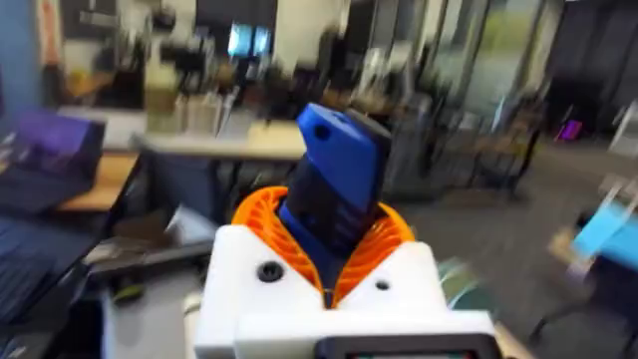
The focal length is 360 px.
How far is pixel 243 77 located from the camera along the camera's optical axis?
208.82 inches

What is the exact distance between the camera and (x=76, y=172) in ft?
4.315

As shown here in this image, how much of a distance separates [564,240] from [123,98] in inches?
192.03

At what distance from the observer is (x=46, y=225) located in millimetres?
735

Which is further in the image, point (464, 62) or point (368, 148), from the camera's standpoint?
point (464, 62)

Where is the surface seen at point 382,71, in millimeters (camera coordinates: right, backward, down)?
(753, -4664, -1317)

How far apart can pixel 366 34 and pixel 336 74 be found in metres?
0.718

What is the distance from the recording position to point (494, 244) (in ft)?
11.283

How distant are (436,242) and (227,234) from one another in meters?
3.384

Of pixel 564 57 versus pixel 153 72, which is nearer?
pixel 153 72

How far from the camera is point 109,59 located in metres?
5.118

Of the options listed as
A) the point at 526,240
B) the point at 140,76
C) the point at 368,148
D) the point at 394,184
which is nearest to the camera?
the point at 368,148

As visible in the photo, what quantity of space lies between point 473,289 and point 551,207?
490.1 centimetres

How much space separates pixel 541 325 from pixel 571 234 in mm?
1221

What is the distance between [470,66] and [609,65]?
2.321 m

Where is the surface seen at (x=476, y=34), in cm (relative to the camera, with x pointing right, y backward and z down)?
(240.7, -575.0, -220.8)

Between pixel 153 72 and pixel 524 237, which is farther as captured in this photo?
pixel 524 237

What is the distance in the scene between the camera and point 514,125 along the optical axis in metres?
5.593

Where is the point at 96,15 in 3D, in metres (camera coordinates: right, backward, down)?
(-3.076, -4.931, -2.153)

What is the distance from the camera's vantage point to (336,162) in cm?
16.7

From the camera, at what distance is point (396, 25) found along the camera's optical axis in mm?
5223

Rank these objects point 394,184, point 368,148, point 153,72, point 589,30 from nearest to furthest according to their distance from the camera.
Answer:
point 368,148
point 153,72
point 394,184
point 589,30

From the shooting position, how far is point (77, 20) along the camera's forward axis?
16.005ft
